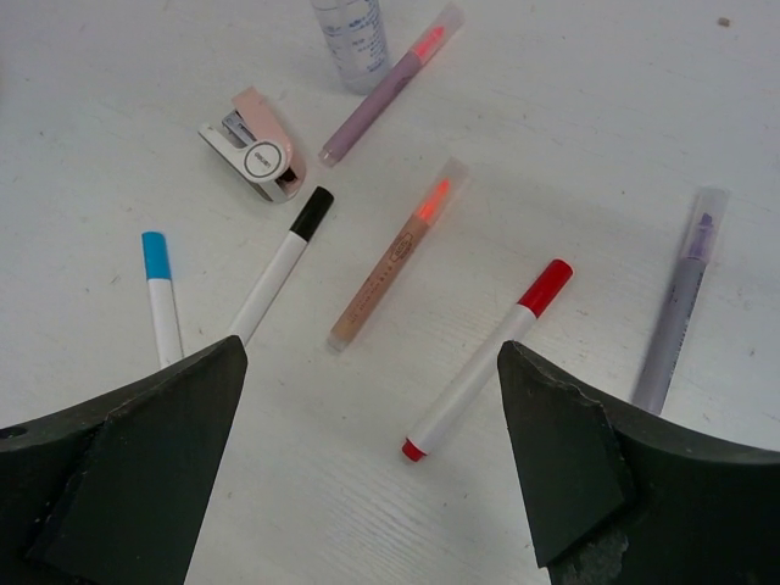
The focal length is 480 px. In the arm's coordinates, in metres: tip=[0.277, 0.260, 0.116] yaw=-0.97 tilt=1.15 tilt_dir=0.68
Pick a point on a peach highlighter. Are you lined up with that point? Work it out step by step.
Peach highlighter: at (390, 262)
Where the gripper would land if it went straight down: (411, 381)
Offset right in the picture ≈ -0.009 m
Offset up in the picture ≈ 0.059 m
Picture right, in the arm's axes = (cos(yaw), sin(yaw)) = (cos(-0.97), sin(-0.97)) = (0.565, -0.825)
Picture up, in the arm's axes = (-sin(yaw), cos(yaw)) = (0.825, 0.565)
Move = offset right · picture right + offset up · picture up = -0.009 · (0.565, -0.825) + 0.059 · (0.825, 0.565) = (0.044, 0.041) m
New position = tip + move = (0.277, 0.260) + (0.044, 0.041) = (0.321, 0.301) m
Length of the move = √(0.044² + 0.041²) = 0.060 m
Lined up (within 0.02 m)? 0.060 ≥ 0.02, so no
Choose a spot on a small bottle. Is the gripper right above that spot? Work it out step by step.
Small bottle: at (351, 29)
Where the gripper would land if it went straight down: (411, 381)
Offset right in the picture ≈ -0.022 m
Offset up in the picture ≈ 0.166 m
Picture right, in the arm's axes = (cos(yaw), sin(yaw)) = (cos(-0.97), sin(-0.97)) = (0.565, -0.825)
Picture up, in the arm's axes = (-sin(yaw), cos(yaw)) = (0.825, 0.565)
Move = offset right · picture right + offset up · picture up = -0.022 · (0.565, -0.825) + 0.166 · (0.825, 0.565) = (0.125, 0.112) m
New position = tip + move = (0.277, 0.260) + (0.125, 0.112) = (0.402, 0.372) m
Length of the move = √(0.125² + 0.112²) = 0.168 m
Lined up (within 0.02 m)? 0.168 ≥ 0.02, so no
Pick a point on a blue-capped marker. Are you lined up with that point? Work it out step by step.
Blue-capped marker: at (157, 297)
Where the gripper would land if it went straight down: (411, 381)
Offset right in the picture ≈ -0.144 m
Offset up in the picture ≈ 0.046 m
Picture right, in the arm's axes = (cos(yaw), sin(yaw)) = (cos(-0.97), sin(-0.97)) = (0.565, -0.825)
Picture up, in the arm's axes = (-sin(yaw), cos(yaw)) = (0.825, 0.565)
Move = offset right · picture right + offset up · picture up = -0.144 · (0.565, -0.825) + 0.046 · (0.825, 0.565) = (-0.043, 0.145) m
New position = tip + move = (0.277, 0.260) + (-0.043, 0.145) = (0.234, 0.405) m
Length of the move = √((-0.043)² + 0.145²) = 0.151 m
Lined up (within 0.02 m)? 0.151 ≥ 0.02, so no
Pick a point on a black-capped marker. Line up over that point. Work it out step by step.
Black-capped marker: at (278, 274)
Where the gripper would land if it went straight down: (411, 381)
Offset right in the picture ≈ -0.072 m
Offset up in the picture ≈ 0.058 m
Picture right, in the arm's axes = (cos(yaw), sin(yaw)) = (cos(-0.97), sin(-0.97)) = (0.565, -0.825)
Picture up, in the arm's axes = (-sin(yaw), cos(yaw)) = (0.825, 0.565)
Move = offset right · picture right + offset up · picture up = -0.072 · (0.565, -0.825) + 0.058 · (0.825, 0.565) = (0.007, 0.092) m
New position = tip + move = (0.277, 0.260) + (0.007, 0.092) = (0.284, 0.352) m
Length of the move = √(0.007² + 0.092²) = 0.092 m
Lined up already (within 0.02 m)? 0.092 ≥ 0.02, so no
